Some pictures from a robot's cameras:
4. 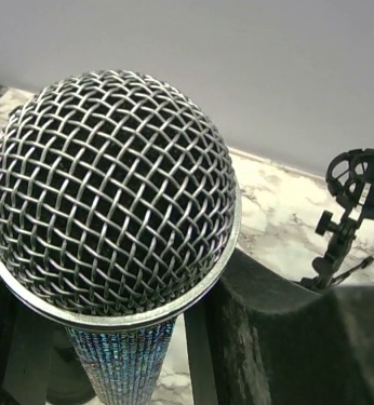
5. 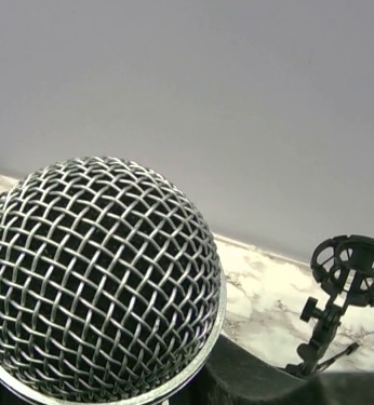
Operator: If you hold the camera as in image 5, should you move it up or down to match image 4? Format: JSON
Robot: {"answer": "down"}
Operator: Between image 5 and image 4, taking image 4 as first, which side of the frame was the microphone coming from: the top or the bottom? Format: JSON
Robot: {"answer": "the top"}
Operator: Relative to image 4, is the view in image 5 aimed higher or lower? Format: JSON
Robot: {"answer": "higher"}
